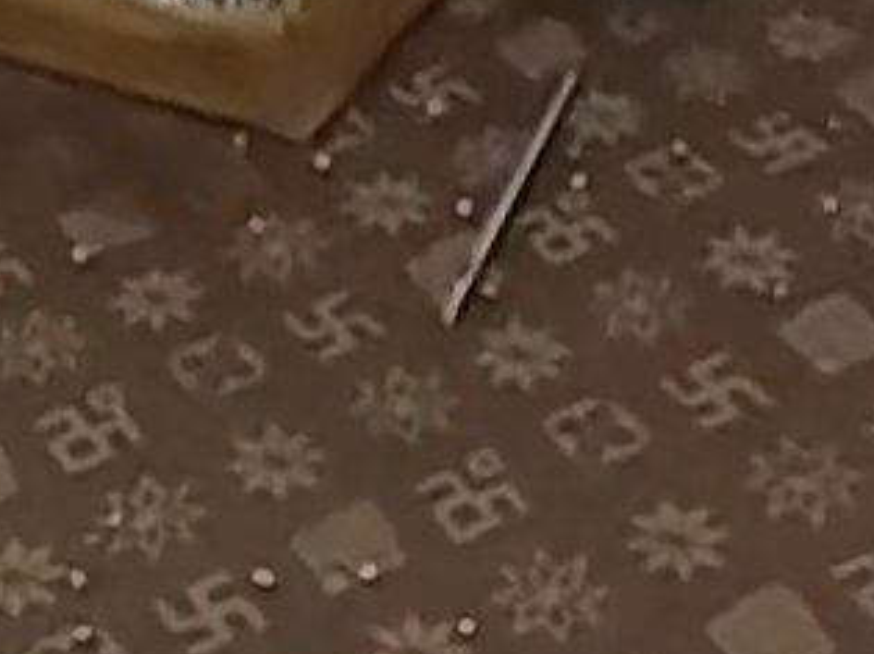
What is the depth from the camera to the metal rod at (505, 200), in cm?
54.0
